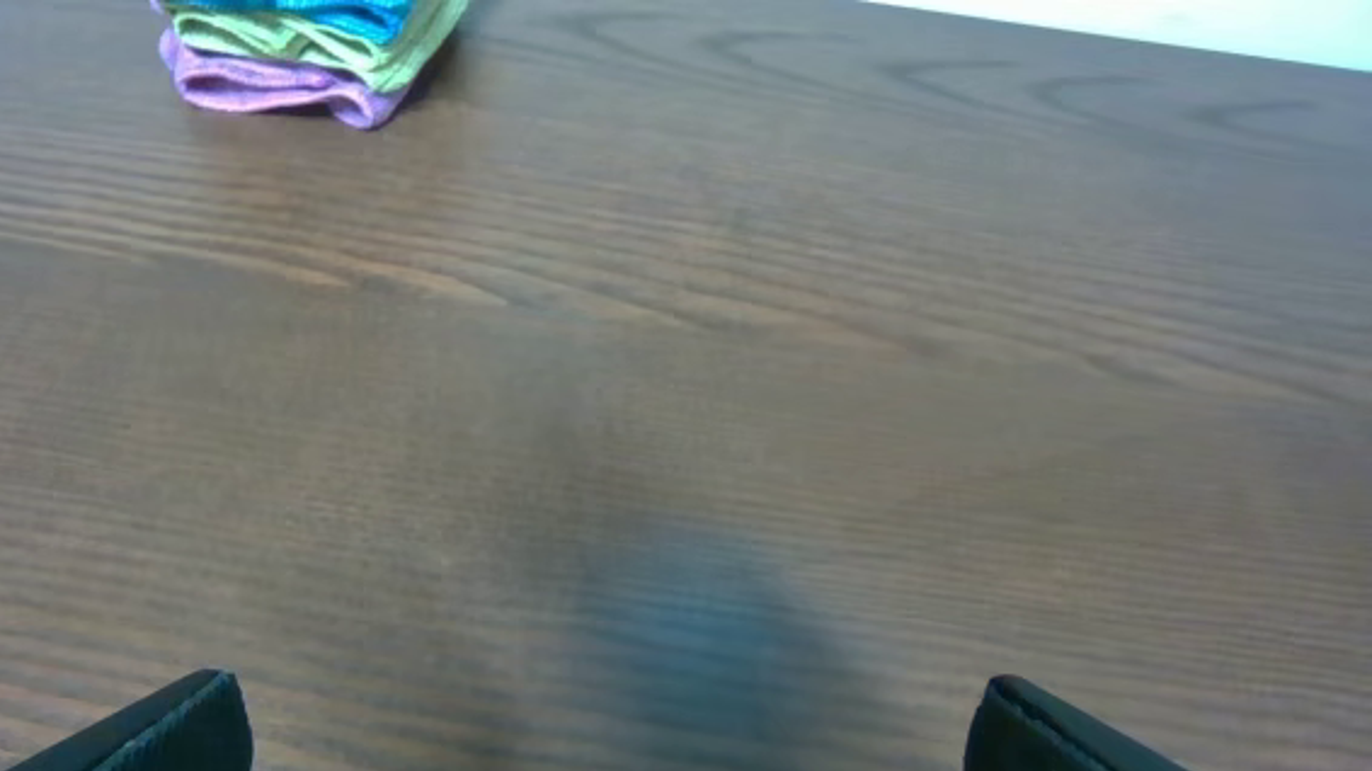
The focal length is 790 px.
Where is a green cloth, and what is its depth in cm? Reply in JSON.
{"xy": [253, 35], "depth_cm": 34.1}
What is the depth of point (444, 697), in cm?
20.9
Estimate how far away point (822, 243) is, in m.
0.355
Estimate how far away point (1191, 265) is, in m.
0.378
